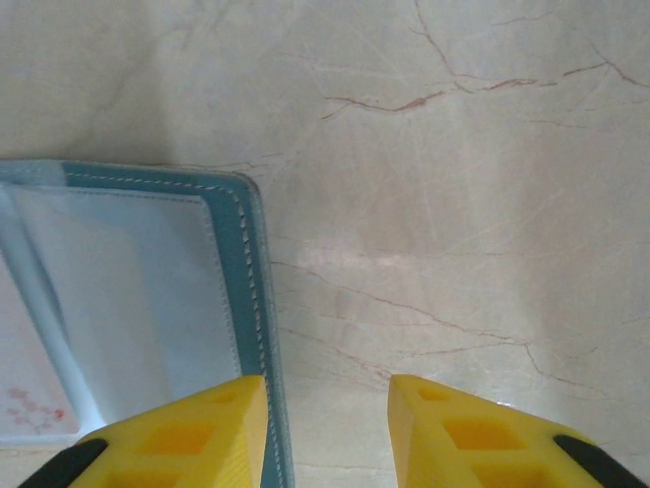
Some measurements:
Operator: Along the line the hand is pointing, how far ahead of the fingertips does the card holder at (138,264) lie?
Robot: 3.2 cm
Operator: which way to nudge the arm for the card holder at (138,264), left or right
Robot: left
